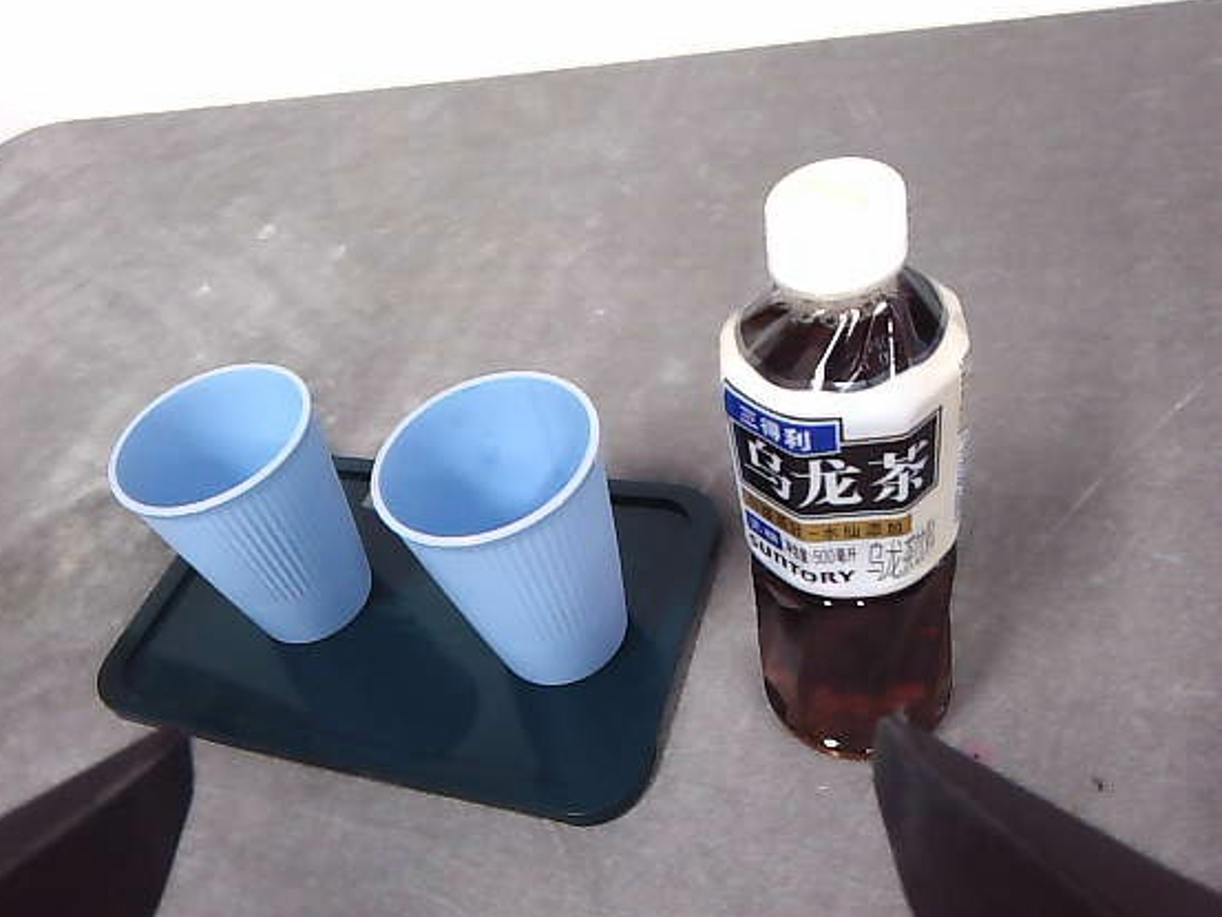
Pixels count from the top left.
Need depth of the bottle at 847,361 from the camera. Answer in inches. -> Around 9.1 inches.
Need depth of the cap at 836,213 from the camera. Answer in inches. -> Around 8.7 inches.
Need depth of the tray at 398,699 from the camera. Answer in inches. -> Around 16.5 inches.
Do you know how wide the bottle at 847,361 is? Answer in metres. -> Around 0.057 metres.
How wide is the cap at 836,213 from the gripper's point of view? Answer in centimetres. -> Around 3.1 centimetres.
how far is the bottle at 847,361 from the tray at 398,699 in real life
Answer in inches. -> Around 10.0 inches.
